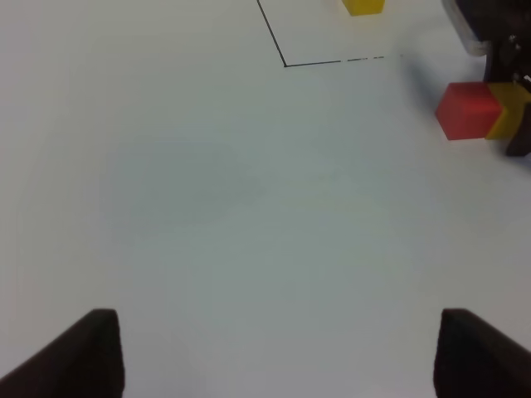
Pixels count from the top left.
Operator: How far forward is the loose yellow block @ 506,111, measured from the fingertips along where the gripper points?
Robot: 34.1 centimetres
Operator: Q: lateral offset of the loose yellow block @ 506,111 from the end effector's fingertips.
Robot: 20.7 centimetres to the right
